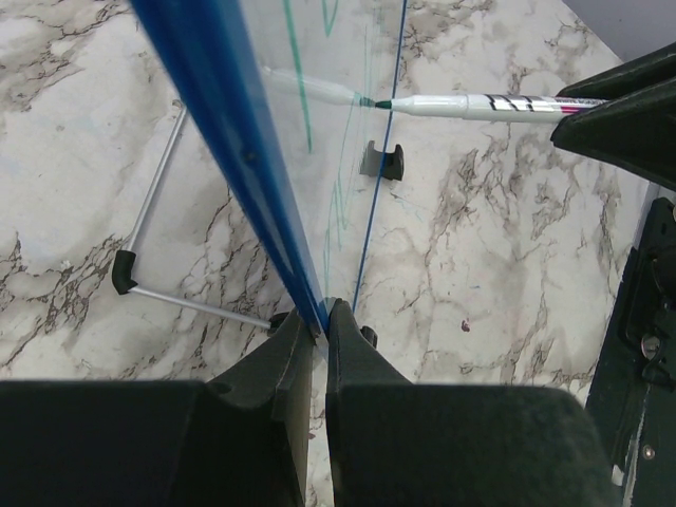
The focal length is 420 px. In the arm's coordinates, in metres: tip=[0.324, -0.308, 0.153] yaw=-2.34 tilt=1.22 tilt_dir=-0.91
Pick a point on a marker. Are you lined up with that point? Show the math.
Marker: at (489, 108)
Going straight down, the gripper lands at: (256, 348)
Error right in the picture ≈ 0.056 m
Error up in the picture ≈ 0.076 m
Picture right, in the arm's axes = (cos(yaw), sin(yaw)) = (cos(-2.34), sin(-2.34)) = (-0.696, -0.718)
Picture up, in the arm's axes = (-sin(yaw), cos(yaw)) = (0.718, -0.696)
Move = error right · picture right + error up · picture up = 0.056 · (-0.696, -0.718) + 0.076 · (0.718, -0.696) = (0.016, -0.093) m
Goal = tip + move = (0.324, -0.308) + (0.016, -0.093) = (0.340, -0.401) m
Distance to move = √(0.016² + (-0.093)²) = 0.094 m
Lined up (within 0.02 m)? 0.094 ≥ 0.02, so no
